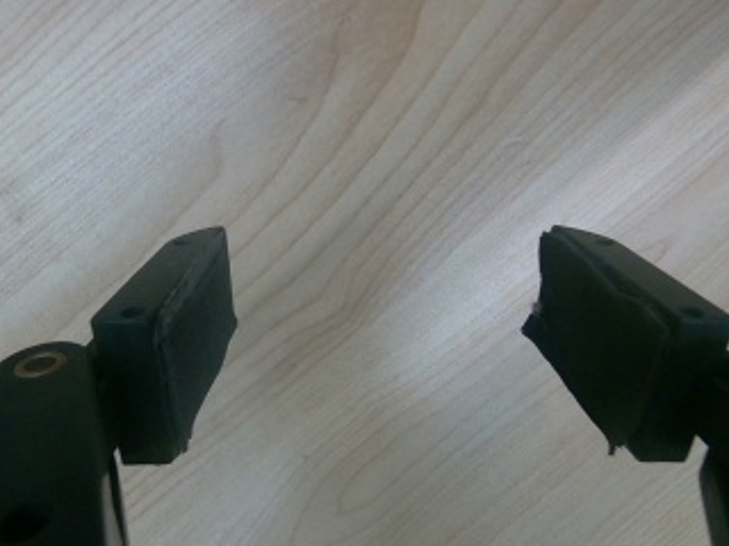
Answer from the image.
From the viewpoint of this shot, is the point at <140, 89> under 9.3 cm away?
No

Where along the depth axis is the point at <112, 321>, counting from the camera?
About 7.0 cm

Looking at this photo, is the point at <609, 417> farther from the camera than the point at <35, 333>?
No

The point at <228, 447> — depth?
About 17.1 cm

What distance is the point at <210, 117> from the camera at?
About 16.5 cm

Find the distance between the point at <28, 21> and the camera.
About 15.9 cm

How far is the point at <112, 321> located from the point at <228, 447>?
About 11.5 cm

